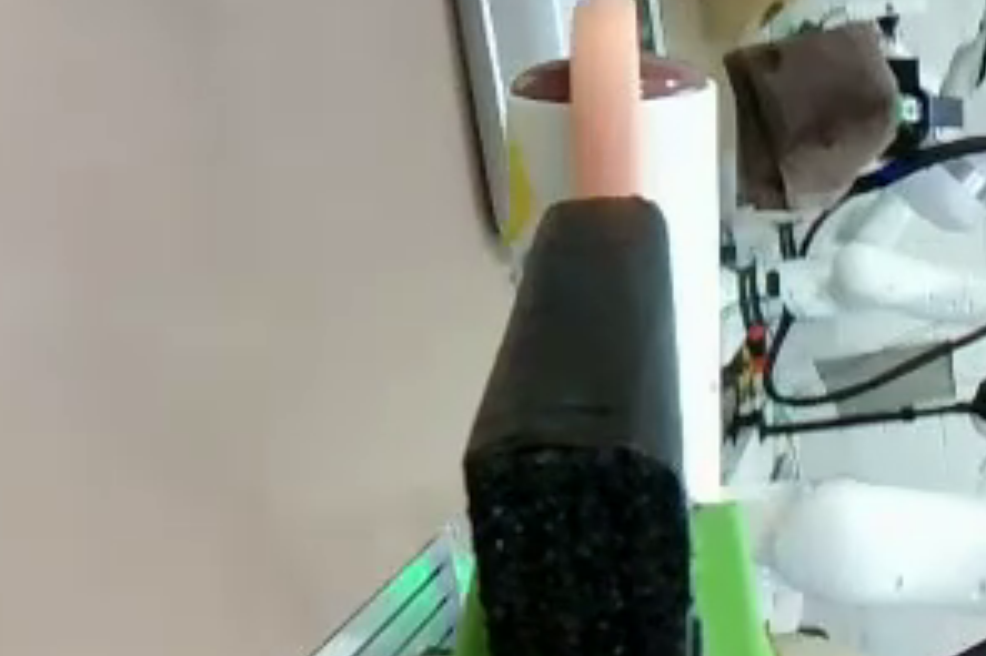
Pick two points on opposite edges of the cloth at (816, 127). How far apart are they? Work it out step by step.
Real span ≈ 13.8 cm
Endpoints: (805, 34), (825, 203)
Span in pixels = √((825 − 805)² + (203 − 34)²) = 170 px
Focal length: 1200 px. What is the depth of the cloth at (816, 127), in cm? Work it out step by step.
Distance from the camera = focal length × real span ÷ span in pixels = 1200 × 13.8 ÷ 170 = 97.4 cm
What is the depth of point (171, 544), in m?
0.461
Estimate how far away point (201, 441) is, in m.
0.491
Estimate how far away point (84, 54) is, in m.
0.436
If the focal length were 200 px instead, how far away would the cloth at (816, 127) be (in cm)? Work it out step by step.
Distance from the camera = focal length × real span ÷ span in pixels = 200 × 13.8 ÷ 170 = 16.2 cm
